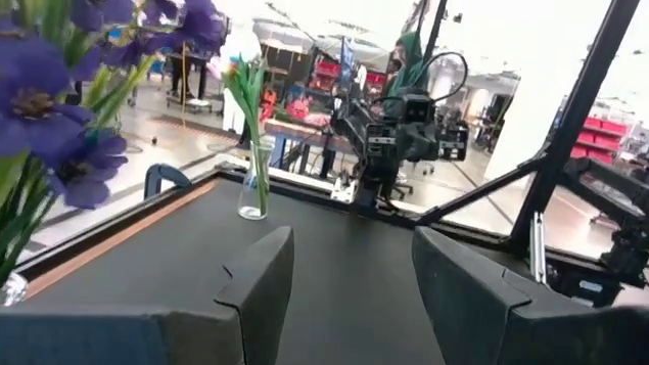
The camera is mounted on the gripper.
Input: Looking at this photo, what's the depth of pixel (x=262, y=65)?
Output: 24.2 inches
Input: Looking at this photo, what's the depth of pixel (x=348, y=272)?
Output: 21.4 inches
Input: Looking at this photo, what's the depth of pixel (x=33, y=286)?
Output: 14.9 inches
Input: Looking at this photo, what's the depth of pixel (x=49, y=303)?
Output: 14.3 inches
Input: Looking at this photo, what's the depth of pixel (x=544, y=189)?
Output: 28.2 inches
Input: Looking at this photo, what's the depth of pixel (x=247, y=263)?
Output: 3.0 inches
